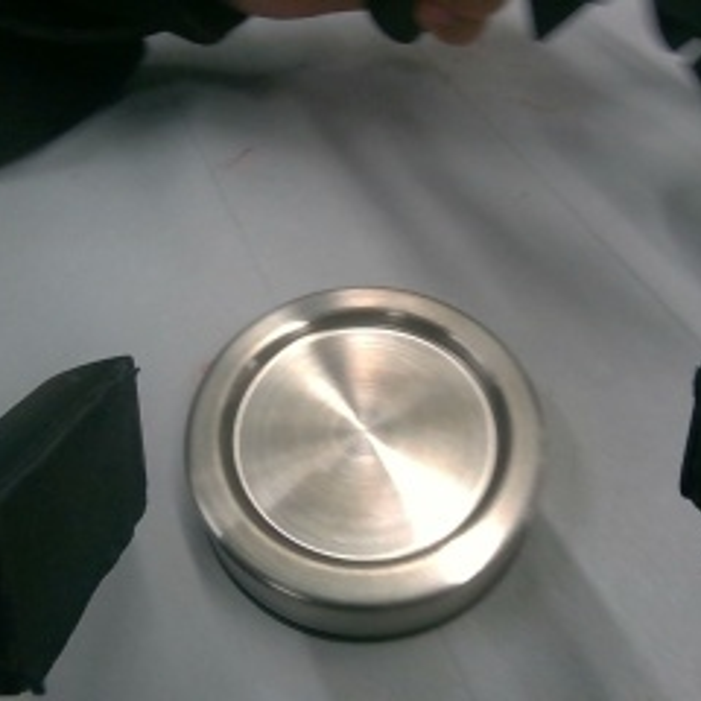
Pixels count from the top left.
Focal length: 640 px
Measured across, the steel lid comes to 67 millimetres.
